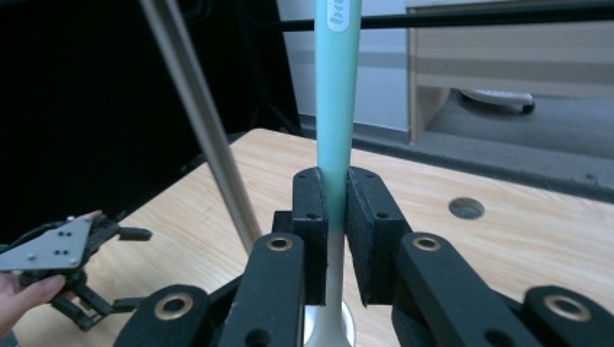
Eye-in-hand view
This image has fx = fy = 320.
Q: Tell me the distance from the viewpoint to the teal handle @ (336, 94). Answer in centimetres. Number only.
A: 8.8
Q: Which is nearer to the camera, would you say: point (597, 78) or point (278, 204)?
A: point (278, 204)
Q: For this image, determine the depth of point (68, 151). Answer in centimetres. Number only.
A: 108.7
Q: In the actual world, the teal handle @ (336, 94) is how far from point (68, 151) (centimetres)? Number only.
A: 130.3
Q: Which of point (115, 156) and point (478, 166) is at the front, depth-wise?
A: point (115, 156)
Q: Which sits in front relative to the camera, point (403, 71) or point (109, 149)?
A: point (109, 149)
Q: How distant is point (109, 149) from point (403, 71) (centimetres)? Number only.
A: 128.7
